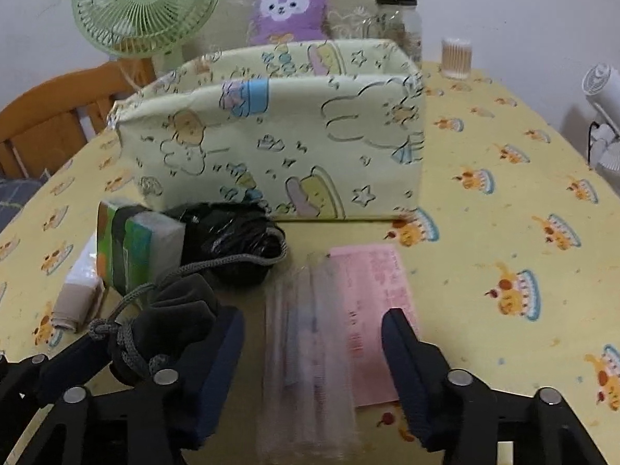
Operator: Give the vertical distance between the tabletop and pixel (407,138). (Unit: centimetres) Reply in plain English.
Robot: It's 6.3 cm up.
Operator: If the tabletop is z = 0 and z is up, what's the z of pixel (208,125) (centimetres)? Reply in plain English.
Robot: Its height is 7.8 cm.
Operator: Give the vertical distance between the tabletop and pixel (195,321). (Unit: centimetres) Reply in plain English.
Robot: It's 3.9 cm up.
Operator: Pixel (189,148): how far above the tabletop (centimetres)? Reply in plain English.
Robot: It's 6.5 cm up.
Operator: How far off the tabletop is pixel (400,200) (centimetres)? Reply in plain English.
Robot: Its height is 2.1 cm.
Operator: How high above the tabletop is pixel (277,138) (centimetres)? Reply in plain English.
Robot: It's 6.5 cm up.
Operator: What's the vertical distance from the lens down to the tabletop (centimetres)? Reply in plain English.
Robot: The camera is at 14.1 cm.
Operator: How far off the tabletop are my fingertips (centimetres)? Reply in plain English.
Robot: The tips are 2.8 cm up.
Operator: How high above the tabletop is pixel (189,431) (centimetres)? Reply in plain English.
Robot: Its height is 6.7 cm.
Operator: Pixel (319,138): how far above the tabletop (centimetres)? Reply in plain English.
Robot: Its height is 6.4 cm.
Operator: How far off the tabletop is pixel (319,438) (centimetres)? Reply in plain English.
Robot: It's 0.0 cm up.
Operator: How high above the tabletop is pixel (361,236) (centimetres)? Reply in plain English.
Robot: Its height is 0.0 cm.
